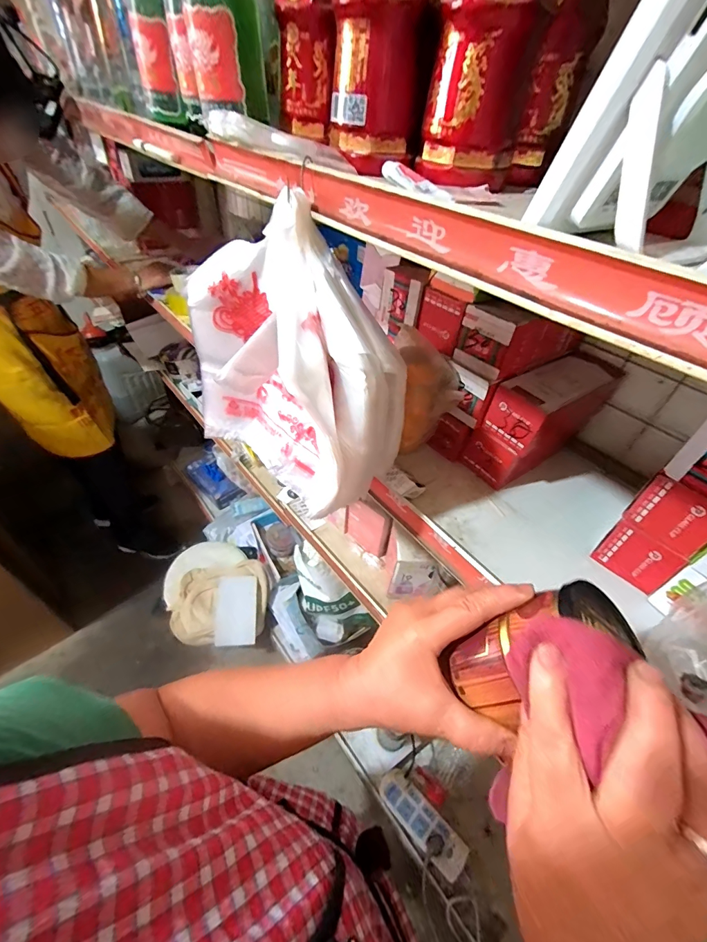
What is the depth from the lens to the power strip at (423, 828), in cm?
90.1
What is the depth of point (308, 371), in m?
0.33
